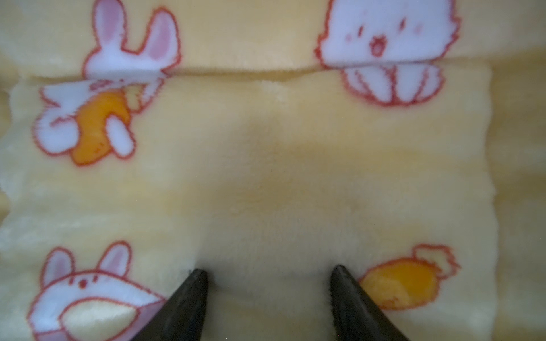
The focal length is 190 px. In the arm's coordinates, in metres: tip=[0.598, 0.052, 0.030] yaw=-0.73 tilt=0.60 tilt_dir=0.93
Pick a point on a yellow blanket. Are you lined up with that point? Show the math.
Yellow blanket: pixel (266, 147)
Going straight down, the gripper lands at: (271, 278)
Offset right in the picture ≈ -0.002 m
Offset up in the picture ≈ 0.060 m
Picture right, in the arm's axes = (cos(yaw), sin(yaw)) = (cos(-0.73), sin(-0.73)) = (0.745, -0.667)
Picture up, in the arm's axes = (-sin(yaw), cos(yaw)) = (0.667, 0.745)
Move = offset right × picture right + offset up × picture up = -0.002 × (0.745, -0.667) + 0.060 × (0.667, 0.745) = (0.039, 0.046) m
Goal = tip + move = (0.598, 0.052) + (0.039, 0.046) = (0.637, 0.098) m
Distance to move = √(0.039² + 0.046²) = 0.060 m
Lined up (within 0.02 m)? 0.060 ≥ 0.02, so no
